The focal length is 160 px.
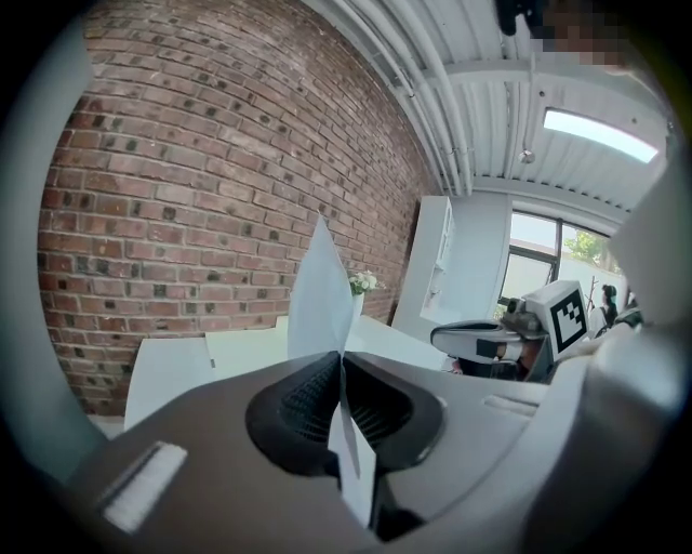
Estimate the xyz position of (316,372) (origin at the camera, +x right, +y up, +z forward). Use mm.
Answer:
(-15, -54, 81)

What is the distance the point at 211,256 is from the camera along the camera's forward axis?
44.4cm

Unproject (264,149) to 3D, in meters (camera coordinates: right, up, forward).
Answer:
(-0.284, 0.449, 0.467)

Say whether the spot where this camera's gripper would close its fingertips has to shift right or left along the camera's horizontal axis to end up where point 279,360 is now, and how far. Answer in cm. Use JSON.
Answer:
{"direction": "left", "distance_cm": 22.3}

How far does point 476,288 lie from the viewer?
79.79 inches

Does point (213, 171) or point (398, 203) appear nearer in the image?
point (213, 171)

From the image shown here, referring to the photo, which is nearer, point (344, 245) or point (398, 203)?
point (344, 245)

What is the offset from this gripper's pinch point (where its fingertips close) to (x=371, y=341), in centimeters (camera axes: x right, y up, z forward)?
(13.5, -29.1, 69.1)

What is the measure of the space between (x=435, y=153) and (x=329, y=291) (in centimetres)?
223.2

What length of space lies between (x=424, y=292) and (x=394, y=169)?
108.2 cm

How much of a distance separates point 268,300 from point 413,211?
1.54 meters

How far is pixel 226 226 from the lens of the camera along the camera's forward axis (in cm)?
45.8

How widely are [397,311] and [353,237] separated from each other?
0.97 metres

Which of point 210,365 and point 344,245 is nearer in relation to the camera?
point 210,365

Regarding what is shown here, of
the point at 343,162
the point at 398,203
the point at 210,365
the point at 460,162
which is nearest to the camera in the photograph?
the point at 210,365

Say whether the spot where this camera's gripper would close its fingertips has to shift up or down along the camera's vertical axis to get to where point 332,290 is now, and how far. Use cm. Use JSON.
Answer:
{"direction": "up", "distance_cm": 4.1}

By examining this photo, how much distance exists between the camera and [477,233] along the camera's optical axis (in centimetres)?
205.0

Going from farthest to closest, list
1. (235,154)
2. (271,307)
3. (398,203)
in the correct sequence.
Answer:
(398,203)
(271,307)
(235,154)

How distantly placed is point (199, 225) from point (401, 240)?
1446mm

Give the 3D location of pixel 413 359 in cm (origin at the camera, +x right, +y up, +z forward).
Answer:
(33.6, -41.0, 69.9)

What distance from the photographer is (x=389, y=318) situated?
5.506 ft

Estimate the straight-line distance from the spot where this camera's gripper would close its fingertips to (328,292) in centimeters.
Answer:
4.6

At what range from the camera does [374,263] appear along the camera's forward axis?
1179 millimetres

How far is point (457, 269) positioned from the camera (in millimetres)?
2173

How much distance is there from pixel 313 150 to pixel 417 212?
54.27 inches

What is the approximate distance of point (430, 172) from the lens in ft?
5.74

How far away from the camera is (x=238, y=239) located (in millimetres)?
498
